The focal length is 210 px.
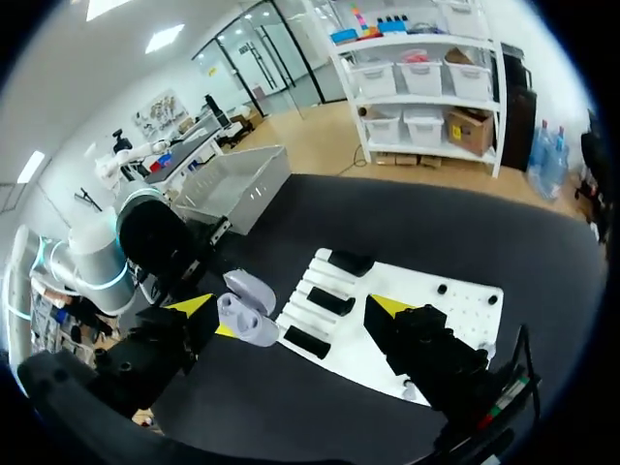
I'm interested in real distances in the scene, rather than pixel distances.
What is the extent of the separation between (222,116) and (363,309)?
13.445 ft

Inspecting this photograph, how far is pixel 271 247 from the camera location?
0.380 m

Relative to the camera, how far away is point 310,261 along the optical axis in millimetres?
326

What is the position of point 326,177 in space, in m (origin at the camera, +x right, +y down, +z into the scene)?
(0.065, -0.109, 0.453)

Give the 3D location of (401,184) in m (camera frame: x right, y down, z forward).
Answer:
(0.197, -0.079, 0.351)

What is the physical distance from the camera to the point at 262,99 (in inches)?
143.30

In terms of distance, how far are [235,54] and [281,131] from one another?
219.5cm

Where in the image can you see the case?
[248,317]

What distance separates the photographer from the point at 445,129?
3.759 ft

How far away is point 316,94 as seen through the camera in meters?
3.061

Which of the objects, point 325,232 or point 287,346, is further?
point 325,232

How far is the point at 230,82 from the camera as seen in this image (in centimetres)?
347.3

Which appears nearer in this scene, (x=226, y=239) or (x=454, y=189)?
(x=454, y=189)

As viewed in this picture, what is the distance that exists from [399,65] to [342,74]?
41.4 cm

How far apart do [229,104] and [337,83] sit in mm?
2587

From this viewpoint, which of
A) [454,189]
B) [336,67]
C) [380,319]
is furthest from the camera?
[336,67]

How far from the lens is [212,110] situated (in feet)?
10.547

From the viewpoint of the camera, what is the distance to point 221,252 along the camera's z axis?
0.431 meters
